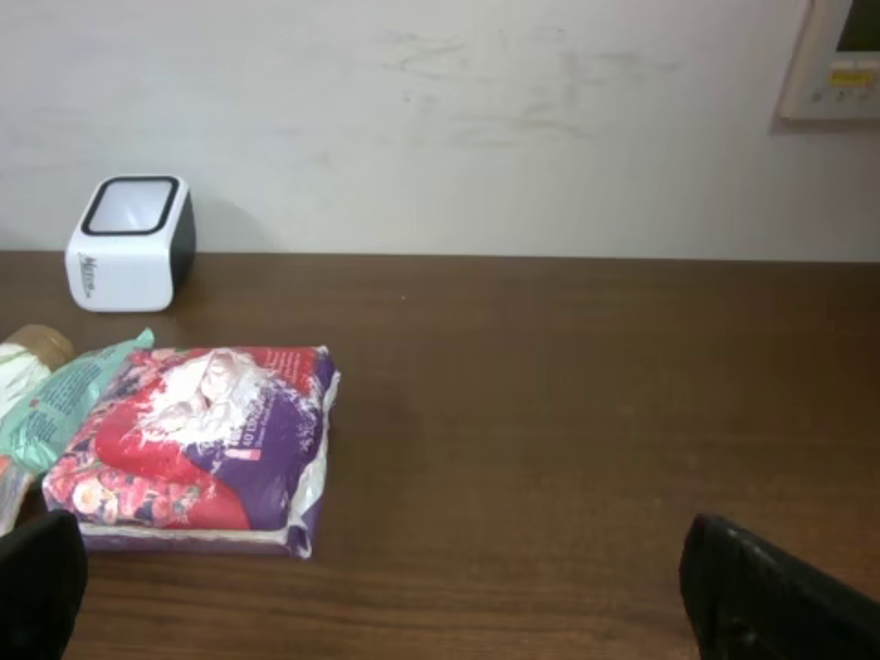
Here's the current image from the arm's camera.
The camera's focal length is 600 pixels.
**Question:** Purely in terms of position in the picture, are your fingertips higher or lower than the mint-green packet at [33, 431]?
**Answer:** In the picture, the fingertips appear lower than the mint-green packet at [33, 431].

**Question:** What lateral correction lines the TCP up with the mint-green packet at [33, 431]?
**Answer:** Measured left/right from the fingertips, the mint-green packet at [33, 431] sits 17.8 cm to the left.

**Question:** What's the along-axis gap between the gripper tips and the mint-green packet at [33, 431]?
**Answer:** Looking down the gripper's axis, the fingertips are behind the mint-green packet at [33, 431] by 18.2 cm.

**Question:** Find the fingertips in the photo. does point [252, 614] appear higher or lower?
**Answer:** Point [252, 614] is lower in the photo.

